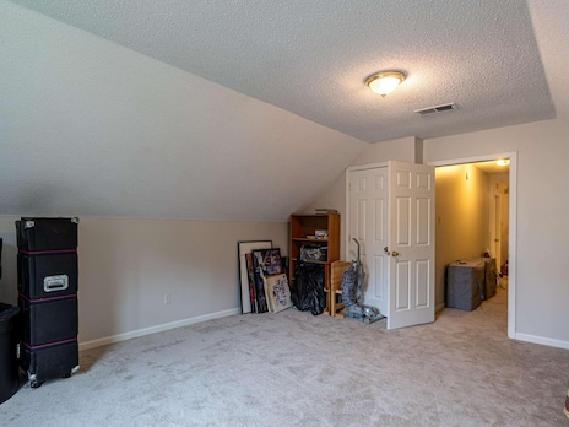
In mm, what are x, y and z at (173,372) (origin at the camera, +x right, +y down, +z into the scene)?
(-919, 1309, 2731)

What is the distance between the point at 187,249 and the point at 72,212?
1360mm

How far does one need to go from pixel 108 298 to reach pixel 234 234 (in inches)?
73.2

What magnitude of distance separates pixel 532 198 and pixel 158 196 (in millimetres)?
4020

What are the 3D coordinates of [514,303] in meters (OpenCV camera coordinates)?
(2.51, 1.00, 4.05)

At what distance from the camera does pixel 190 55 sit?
2.37 m

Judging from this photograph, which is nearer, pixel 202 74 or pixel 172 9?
pixel 172 9

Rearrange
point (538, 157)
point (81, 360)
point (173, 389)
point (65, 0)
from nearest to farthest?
point (65, 0) < point (173, 389) < point (81, 360) < point (538, 157)

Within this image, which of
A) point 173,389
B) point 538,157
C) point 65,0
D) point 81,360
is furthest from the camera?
point 538,157

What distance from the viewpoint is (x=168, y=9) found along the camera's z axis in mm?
1868

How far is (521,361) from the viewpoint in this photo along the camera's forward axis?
3.30 metres

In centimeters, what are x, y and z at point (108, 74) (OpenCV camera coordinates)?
(-122, -95, 233)

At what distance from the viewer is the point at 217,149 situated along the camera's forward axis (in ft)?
11.3

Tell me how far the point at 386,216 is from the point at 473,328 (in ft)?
5.44

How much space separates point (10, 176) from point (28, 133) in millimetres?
466

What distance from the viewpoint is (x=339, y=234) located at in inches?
201

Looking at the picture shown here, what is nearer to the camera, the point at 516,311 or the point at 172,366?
the point at 172,366

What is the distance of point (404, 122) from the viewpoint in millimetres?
4007

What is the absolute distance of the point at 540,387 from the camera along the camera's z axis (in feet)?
9.07

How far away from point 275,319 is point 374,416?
7.68 feet

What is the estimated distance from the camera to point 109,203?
3293mm

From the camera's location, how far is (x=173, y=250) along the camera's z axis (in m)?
4.01
